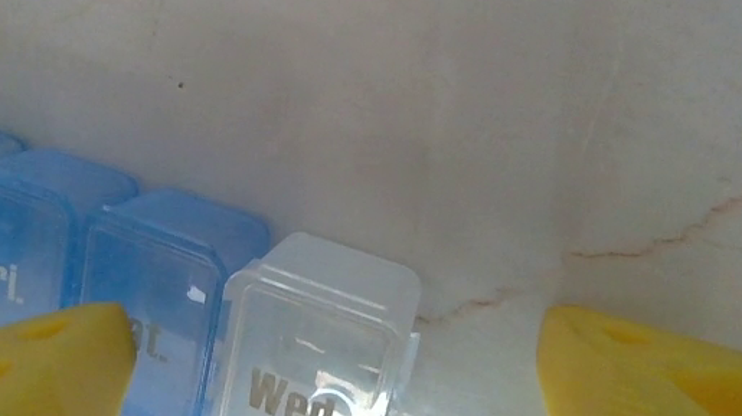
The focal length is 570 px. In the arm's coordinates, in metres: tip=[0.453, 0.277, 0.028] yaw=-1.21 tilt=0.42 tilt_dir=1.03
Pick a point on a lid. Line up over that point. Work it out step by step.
Lid: pixel (163, 251)
Going straight down, the gripper lands at: (333, 330)
Error right in the picture ≈ -0.026 m
Error up in the picture ≈ 0.014 m
Picture right, in the arm's axes = (cos(yaw), sin(yaw)) = (cos(-1.21), sin(-1.21)) = (0.353, -0.936)
Picture up, in the arm's axes = (-sin(yaw), cos(yaw)) = (0.936, 0.353)
Move = error right · picture right + error up · picture up = -0.026 · (0.353, -0.936) + 0.014 · (0.936, 0.353) = (0.004, 0.029) m
New position = tip + move = (0.453, 0.277) + (0.004, 0.029) = (0.457, 0.306) m
Distance to move = √(0.004² + 0.029²) = 0.029 m
Lined up to begin with (within 0.02 m)? 0.029 ≥ 0.02, so no
